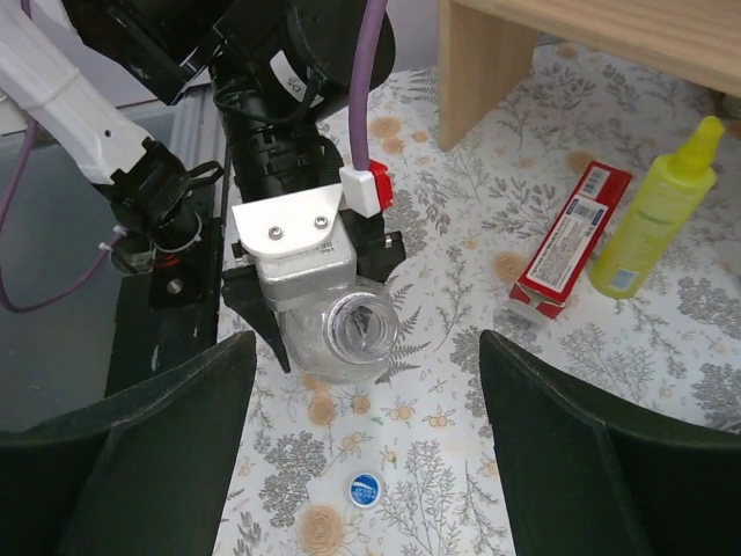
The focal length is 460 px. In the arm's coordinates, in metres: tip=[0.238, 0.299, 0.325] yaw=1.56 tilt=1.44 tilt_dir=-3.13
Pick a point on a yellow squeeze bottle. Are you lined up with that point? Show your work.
Yellow squeeze bottle: pixel (680, 178)
Where the gripper would land if lowered straight down: (413, 485)
Error right in the image ~ 0.213 m
Error up in the image ~ 0.179 m
Image right, in the arm's axes = (cos(yaw), sin(yaw)) = (cos(1.56), sin(1.56)) = (0.011, 1.000)
Image up, in the arm's axes = (-sin(yaw), cos(yaw)) = (-1.000, 0.011)
Move = error right * image right + error up * image up = 0.213 * (0.011, 1.000) + 0.179 * (-1.000, 0.011) = (-0.177, 0.215) m
Target = tip + move = (0.238, 0.299) + (-0.177, 0.215) = (0.061, 0.514) m
Distance to move = sqrt((-0.177)**2 + 0.215**2) = 0.278 m
Lined up (within 0.02 m)? 0.278 >= 0.02, so no
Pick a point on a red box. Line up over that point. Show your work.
Red box: pixel (544, 286)
Where the gripper would land if lowered straight down: (413, 485)
Error right in the image ~ 0.138 m
Error up in the image ~ 0.173 m
Image right, in the arm's axes = (cos(yaw), sin(yaw)) = (cos(1.56), sin(1.56)) = (0.011, 1.000)
Image up, in the arm's axes = (-sin(yaw), cos(yaw)) = (-1.000, 0.011)
Move = error right * image right + error up * image up = 0.138 * (0.011, 1.000) + 0.173 * (-1.000, 0.011) = (-0.171, 0.140) m
Target = tip + move = (0.238, 0.299) + (-0.171, 0.140) = (0.067, 0.439) m
Distance to move = sqrt((-0.171)**2 + 0.140**2) = 0.221 m
Lined up before the move (within 0.02 m)? 0.221 >= 0.02, so no
